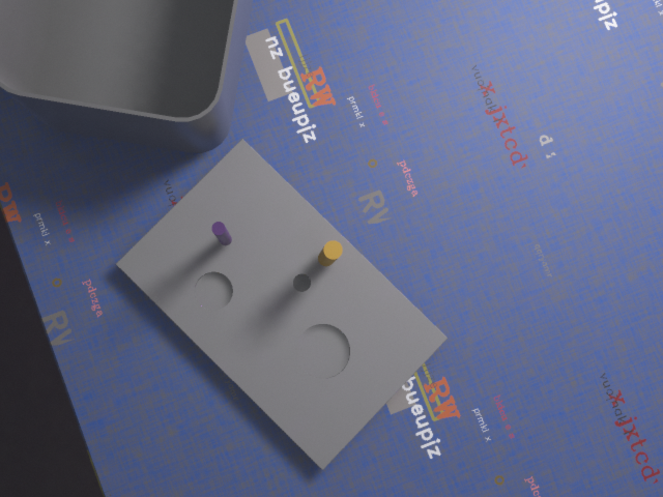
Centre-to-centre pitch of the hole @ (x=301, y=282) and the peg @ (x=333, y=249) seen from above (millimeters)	25
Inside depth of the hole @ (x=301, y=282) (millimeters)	5
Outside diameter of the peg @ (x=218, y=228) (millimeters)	9
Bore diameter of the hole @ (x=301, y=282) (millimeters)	13
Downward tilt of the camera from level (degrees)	83
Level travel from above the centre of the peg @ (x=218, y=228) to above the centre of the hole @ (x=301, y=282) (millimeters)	63
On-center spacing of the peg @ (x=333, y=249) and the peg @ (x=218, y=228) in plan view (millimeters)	74
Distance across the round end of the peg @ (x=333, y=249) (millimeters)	12
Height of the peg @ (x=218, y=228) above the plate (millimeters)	68
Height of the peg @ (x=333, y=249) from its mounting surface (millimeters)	65
